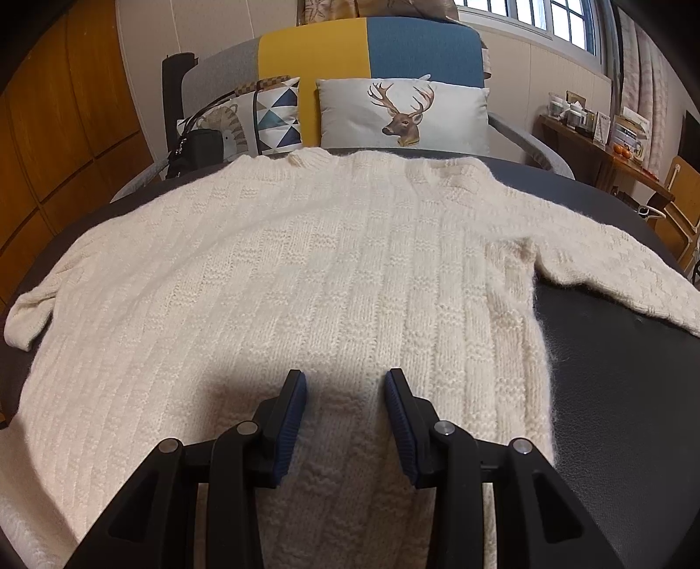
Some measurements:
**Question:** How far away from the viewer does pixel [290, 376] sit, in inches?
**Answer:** approx. 4.2 in

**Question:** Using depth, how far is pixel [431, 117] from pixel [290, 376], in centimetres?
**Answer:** approx. 76.1 cm

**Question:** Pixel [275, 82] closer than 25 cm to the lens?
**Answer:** no

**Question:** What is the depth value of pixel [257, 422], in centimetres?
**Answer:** approx. 7.7 cm

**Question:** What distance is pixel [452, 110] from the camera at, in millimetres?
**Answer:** approx. 563 mm

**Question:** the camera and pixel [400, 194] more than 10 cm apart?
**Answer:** yes

